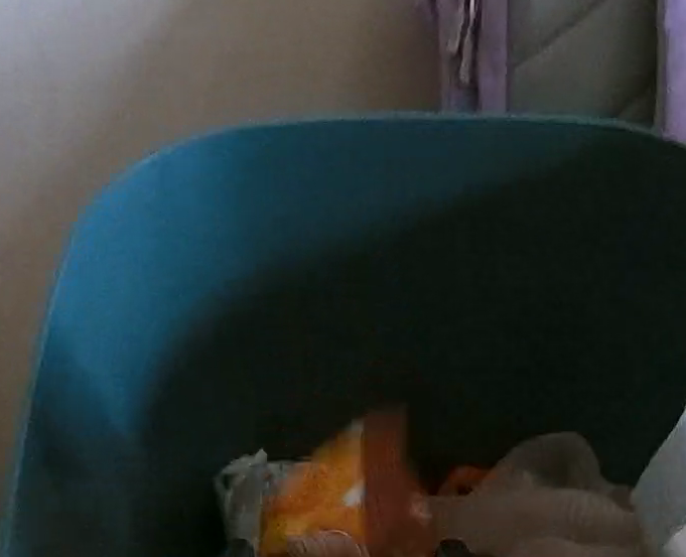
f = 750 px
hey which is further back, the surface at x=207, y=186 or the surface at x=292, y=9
the surface at x=292, y=9
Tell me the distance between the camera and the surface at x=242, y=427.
0.30 m
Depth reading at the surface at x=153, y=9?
0.43 m
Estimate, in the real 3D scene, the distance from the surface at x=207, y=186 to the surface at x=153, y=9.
0.24 m
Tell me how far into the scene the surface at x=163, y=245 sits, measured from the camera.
0.23 m
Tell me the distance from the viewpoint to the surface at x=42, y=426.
0.15 m
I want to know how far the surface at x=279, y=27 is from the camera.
0.45 m
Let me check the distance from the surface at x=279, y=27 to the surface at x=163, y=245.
0.26 m
